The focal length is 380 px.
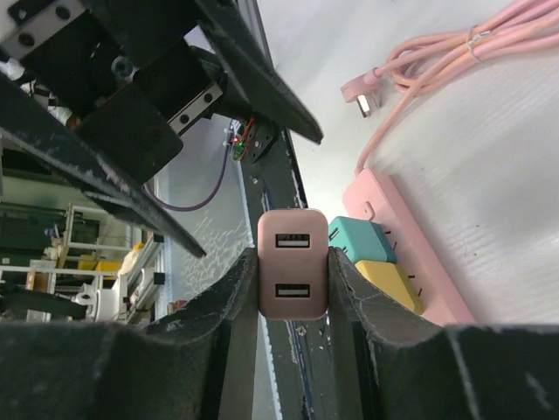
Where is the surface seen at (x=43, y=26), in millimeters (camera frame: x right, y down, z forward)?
(-107, -83, 175)

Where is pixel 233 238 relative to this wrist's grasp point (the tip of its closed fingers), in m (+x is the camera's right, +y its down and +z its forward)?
(-0.077, 0.027, 0.447)

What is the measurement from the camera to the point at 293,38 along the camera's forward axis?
54.0 cm

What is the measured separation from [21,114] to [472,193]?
27.6 centimetres

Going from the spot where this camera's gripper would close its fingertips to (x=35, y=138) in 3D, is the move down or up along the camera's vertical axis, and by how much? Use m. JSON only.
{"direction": "up", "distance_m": 0.047}

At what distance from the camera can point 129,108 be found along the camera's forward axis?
20.5 cm

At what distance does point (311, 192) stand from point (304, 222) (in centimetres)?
31.4

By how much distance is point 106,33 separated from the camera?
19.6 cm

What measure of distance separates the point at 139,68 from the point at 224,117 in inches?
20.71

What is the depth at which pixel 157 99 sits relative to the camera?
0.736ft

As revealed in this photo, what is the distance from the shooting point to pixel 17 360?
3.4 cm

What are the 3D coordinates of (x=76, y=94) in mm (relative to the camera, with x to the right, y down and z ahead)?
(-104, -59, 199)

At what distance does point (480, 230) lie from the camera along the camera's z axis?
26.4 cm

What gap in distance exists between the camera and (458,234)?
0.28 meters

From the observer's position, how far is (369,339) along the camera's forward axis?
0.06m

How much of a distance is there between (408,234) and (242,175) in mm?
364

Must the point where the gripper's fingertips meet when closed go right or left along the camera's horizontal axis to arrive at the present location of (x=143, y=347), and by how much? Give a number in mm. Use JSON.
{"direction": "left", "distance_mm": 20}

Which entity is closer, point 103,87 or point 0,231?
point 103,87

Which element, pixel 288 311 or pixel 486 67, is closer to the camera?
pixel 288 311

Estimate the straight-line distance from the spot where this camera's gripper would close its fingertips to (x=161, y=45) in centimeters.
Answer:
13.3

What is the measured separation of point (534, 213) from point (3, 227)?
574.7cm

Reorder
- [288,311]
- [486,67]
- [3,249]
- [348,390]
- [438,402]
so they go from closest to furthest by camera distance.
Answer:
[438,402], [348,390], [288,311], [486,67], [3,249]

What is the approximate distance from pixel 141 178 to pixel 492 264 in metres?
0.24

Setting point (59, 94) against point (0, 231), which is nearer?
point (59, 94)

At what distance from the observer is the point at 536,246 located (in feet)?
0.76

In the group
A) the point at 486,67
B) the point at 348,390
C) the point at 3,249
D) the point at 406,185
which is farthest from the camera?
the point at 3,249

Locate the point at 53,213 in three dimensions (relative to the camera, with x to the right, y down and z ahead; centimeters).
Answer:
(-296.7, 4.1, 509.4)
